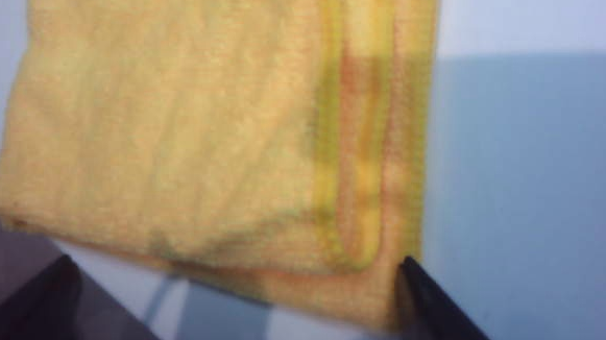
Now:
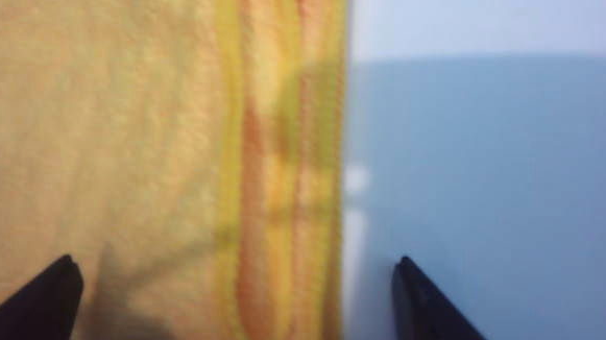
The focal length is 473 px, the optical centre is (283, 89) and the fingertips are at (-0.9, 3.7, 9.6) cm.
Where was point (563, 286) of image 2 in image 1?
out of view
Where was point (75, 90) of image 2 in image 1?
[170, 36]
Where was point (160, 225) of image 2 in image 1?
[256, 154]
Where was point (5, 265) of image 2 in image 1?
[103, 192]
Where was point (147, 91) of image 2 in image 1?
[242, 35]
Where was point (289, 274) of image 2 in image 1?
[377, 204]
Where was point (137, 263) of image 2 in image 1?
[235, 186]
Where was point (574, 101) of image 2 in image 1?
out of view
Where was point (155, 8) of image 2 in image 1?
out of view
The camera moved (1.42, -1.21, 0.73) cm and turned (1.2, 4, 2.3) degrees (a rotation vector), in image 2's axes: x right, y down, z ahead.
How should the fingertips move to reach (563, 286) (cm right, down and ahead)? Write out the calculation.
Same point in image 1: out of view, so can't triangulate
Estimated depth ≈ 9.4 cm
Right of the camera = (x - centre x) · depth / focal length = (563 - 283) · 9.4 / 473 = 5.6 cm
Down from the camera = (y - centre y) · depth / focal length = (286 - 89) · 9.4 / 473 = 3.9 cm
Offset = (right, down, depth) - fingertips = (5.6, 3.9, 9.4) - (-0.9, 3.7, 9.6) = (6.5, 0.2, -0.2) cm
If I closed now, would that point be between the fingertips? no
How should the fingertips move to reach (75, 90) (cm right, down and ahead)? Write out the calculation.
Same point in image 1: (170, 36)
Lens distortion: small
Corrected for the turn = (170, 36) rotated by (-1.2, -4, -2.3) degrees = (133, 50)
Shift in x = 133 - 75 = 58 px
Pixels from centre = 133 - 283 = -150 px
Depth = (focal length · move right - pixels from centre · move ahead) / shift = (473 · 1.42 - (-150) · 0.73) / 58 = (671.66 - (-109.5)) / 58 = 781.16 / 58 = 13.5 cm
Right of the camera = (x - centre x) · depth / focal length = (75 - 283) · 13.5 / 473 = -5.9 cm
Down from the camera = (y - centre y) · depth / focal length = (90 - 89) · 13.5 / 473 = 0.0 cm
Offset = (right, down, depth) - fingertips = (-5.9, 0.0, 13.5) - (-0.9, 3.7, 9.6) = (-5.0, -3.7, 3.9) cm
If I closed now, would that point be between the fingertips? no
